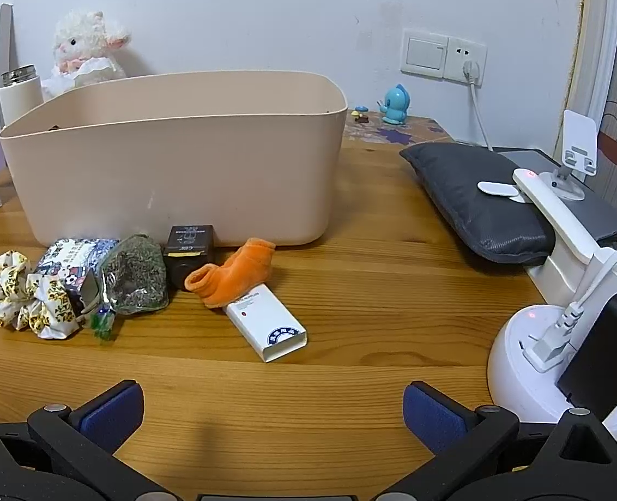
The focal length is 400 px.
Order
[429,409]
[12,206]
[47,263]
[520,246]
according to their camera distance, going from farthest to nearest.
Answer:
1. [12,206]
2. [520,246]
3. [47,263]
4. [429,409]

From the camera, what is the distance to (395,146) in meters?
0.59

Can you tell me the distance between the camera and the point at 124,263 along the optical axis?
0.26 metres

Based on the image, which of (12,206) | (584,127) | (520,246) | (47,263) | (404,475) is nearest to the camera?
(404,475)

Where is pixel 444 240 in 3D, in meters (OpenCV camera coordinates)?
(0.131, -0.011, 0.377)

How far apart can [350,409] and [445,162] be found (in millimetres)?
306

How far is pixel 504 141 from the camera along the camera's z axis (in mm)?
801

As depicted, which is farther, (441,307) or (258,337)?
(441,307)

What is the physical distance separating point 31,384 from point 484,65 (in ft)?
2.84

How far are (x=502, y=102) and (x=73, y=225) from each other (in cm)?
81.1

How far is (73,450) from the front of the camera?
6.3 cm

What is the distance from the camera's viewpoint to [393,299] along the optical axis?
300 millimetres

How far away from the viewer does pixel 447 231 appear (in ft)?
1.28

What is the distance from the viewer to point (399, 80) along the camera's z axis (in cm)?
73.4

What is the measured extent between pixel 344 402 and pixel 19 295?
0.748 feet

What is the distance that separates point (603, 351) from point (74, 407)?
0.29 meters

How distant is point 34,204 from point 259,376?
0.783 feet

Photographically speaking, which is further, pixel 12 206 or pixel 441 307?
pixel 12 206

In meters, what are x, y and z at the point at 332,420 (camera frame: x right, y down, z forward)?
(0.014, 0.093, 0.210)

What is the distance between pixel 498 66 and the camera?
27.88 inches

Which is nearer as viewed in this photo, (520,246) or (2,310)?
(2,310)

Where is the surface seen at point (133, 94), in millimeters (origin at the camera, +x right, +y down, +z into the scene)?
(-200, -188, 423)

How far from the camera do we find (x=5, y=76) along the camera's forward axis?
0.41 metres
